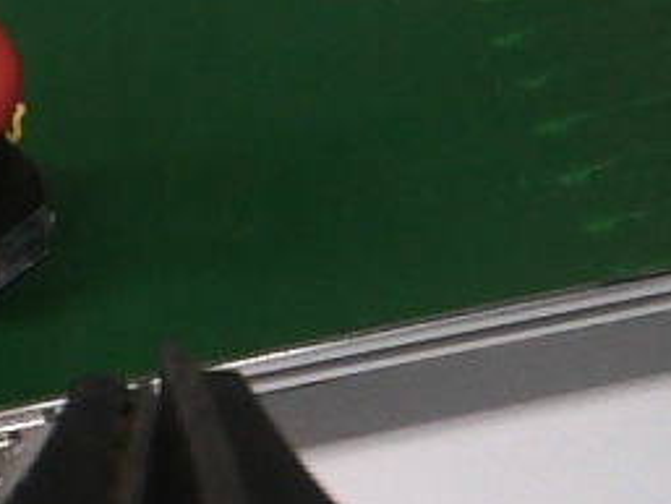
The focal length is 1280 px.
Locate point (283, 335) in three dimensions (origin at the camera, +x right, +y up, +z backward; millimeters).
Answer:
(-12, -19, -299)

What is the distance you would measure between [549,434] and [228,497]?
11.55 inches

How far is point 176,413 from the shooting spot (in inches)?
4.18

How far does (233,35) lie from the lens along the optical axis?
33.6 cm

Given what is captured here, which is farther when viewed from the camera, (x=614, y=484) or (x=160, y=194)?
(x=614, y=484)

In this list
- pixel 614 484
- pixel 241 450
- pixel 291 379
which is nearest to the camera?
pixel 241 450

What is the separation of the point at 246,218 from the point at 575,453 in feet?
0.40

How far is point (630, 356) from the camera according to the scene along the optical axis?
1.251ft

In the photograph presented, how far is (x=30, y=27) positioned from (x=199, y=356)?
0.10 m

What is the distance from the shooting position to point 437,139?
0.33 m

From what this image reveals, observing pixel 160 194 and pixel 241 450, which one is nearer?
pixel 241 450

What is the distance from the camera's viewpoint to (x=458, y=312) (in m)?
0.31

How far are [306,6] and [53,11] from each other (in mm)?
68

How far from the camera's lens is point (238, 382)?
0.365 feet

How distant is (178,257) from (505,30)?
0.11 metres

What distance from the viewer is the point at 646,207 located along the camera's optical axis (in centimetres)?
32.7

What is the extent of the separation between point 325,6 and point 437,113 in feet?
0.14

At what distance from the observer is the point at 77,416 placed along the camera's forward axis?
0.10 m

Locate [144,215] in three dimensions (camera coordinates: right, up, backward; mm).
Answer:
(-46, 9, -308)

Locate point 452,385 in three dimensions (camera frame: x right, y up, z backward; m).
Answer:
(0.032, -0.037, -0.368)

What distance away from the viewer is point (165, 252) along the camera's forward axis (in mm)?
305

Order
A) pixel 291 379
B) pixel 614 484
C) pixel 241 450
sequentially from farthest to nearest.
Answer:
pixel 614 484 > pixel 291 379 > pixel 241 450

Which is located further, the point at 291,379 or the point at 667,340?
the point at 667,340
